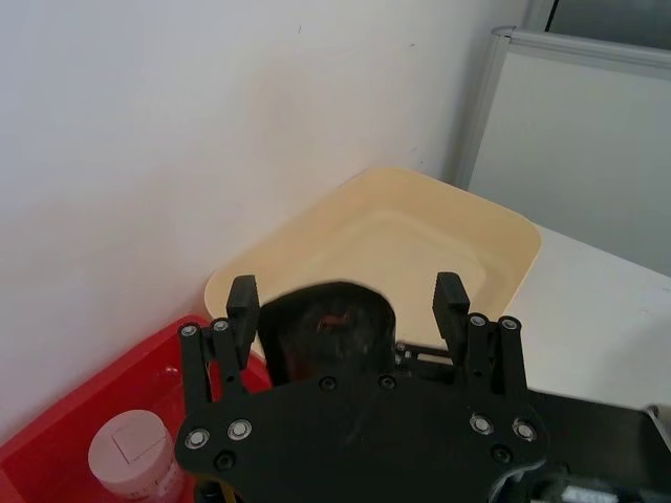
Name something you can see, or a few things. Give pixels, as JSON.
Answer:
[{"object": "roll", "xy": [330, 330]}]

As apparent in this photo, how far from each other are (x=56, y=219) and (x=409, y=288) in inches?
15.94

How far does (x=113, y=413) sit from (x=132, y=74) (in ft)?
0.87

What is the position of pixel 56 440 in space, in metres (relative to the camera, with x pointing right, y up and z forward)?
(-0.206, -0.139, 0.303)

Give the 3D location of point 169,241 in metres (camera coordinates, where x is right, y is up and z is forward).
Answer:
(-0.145, 0.010, 0.360)

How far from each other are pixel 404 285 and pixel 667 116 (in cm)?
49.7

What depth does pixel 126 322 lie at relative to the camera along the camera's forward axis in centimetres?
35.2

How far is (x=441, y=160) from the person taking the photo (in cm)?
85.1

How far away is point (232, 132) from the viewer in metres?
0.38

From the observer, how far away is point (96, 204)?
291mm

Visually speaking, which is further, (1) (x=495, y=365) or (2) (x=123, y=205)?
(2) (x=123, y=205)

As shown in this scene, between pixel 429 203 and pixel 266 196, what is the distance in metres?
0.27

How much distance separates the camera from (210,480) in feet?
0.31

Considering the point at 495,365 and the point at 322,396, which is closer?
the point at 322,396

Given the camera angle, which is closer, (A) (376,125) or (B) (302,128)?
(B) (302,128)

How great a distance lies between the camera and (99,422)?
32.7 cm

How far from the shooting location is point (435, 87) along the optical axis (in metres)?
0.68

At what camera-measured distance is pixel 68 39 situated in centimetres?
24.1
